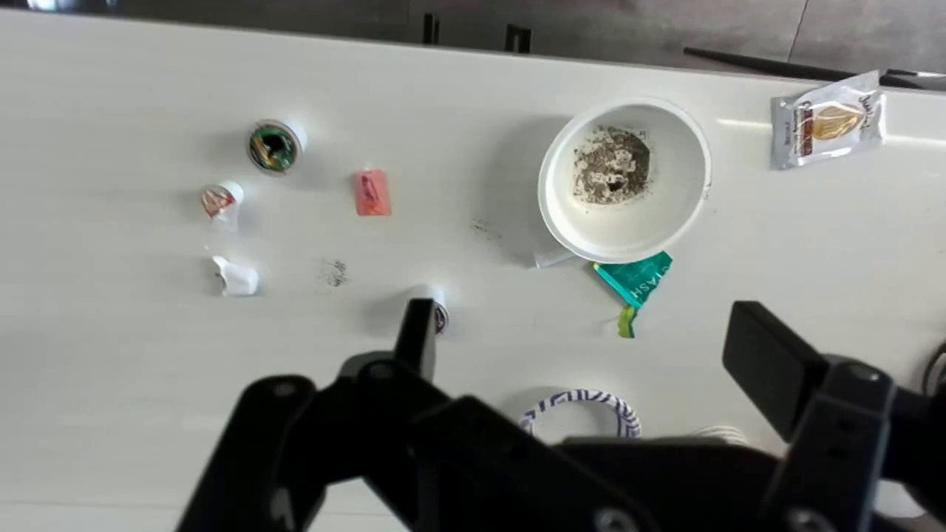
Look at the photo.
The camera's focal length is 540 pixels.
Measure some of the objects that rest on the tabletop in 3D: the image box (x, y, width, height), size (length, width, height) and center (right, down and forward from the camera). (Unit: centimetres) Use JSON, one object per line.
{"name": "small open can", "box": [247, 120, 60, 57], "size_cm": [4.4, 4.4, 4.7], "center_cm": [-17.2, -11.2, 48.7]}
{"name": "white bowl", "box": [538, 97, 173, 166], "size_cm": [15.0, 14.3, 5.0], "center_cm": [13.5, -8.1, 50.5]}

